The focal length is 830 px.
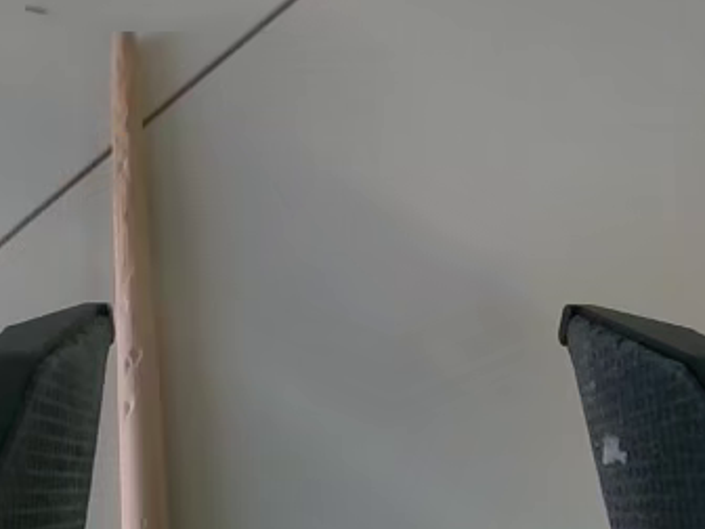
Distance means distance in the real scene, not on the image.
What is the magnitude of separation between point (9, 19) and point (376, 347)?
0.307 feet

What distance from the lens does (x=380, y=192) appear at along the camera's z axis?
14.6cm

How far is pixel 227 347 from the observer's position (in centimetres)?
13.6

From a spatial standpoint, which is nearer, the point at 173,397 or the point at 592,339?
the point at 592,339

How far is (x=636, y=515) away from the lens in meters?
0.088

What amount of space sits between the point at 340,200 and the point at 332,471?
0.046 m

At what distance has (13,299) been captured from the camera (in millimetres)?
137

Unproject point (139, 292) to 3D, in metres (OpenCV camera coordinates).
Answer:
(-0.036, 0.005, 0.136)

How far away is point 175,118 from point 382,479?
0.073 metres

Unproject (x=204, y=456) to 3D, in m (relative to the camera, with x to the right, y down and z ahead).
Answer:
(-0.024, 0.031, 0.130)

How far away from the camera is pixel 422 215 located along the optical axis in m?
0.144

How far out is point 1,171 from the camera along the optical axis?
0.471 ft

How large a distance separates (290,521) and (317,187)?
56 millimetres

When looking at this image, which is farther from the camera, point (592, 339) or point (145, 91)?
point (145, 91)

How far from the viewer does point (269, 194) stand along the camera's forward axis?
0.145m

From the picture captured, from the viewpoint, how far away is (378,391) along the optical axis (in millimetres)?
133

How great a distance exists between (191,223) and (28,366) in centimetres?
7.0

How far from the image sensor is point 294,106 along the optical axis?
151mm

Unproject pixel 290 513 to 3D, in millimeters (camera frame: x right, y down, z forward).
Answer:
(-10, 38, 127)

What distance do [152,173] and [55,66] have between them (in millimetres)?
30
